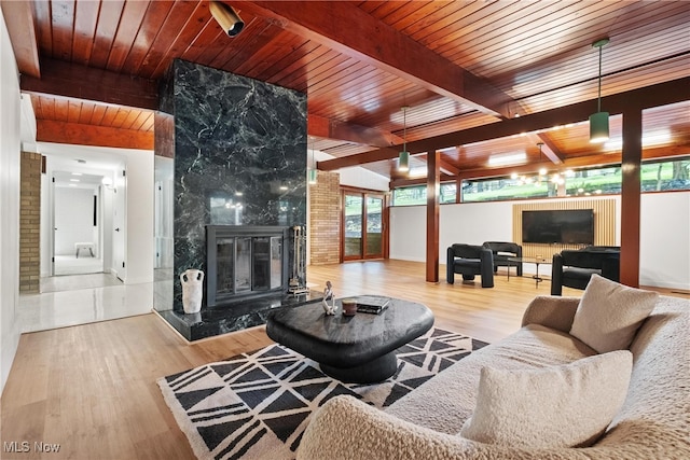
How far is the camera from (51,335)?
10.4 feet

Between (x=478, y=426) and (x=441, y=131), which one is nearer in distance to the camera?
(x=478, y=426)

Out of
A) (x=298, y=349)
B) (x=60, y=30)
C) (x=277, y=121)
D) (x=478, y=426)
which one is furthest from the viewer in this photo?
(x=277, y=121)

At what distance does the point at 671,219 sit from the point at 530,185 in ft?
8.33

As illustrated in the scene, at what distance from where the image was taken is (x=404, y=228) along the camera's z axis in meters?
10.3

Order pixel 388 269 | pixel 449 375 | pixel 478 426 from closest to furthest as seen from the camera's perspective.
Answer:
pixel 478 426 < pixel 449 375 < pixel 388 269

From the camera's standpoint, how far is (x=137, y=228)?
596cm

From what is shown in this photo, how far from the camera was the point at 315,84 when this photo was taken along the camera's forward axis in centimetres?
412

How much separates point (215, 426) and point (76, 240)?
41.3 ft

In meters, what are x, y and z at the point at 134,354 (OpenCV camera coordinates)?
(-1.75, 1.04, 2.76)

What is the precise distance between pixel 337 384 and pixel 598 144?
6.86m

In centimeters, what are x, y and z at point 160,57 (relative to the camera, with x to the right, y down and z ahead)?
(-187, -175, 337)

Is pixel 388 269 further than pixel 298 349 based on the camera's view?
Yes

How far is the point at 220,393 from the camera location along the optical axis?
2.14 metres

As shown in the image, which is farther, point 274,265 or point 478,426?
point 274,265

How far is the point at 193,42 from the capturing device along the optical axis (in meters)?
3.08

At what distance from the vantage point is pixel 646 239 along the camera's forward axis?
608 cm

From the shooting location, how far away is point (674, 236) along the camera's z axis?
5797mm

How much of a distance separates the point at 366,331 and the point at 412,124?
452 centimetres

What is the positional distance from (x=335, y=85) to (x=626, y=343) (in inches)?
147

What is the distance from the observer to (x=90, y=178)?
9.14 meters

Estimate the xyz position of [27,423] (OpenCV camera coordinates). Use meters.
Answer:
(-1.74, 1.07, 1.82)

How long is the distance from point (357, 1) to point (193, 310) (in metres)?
3.16
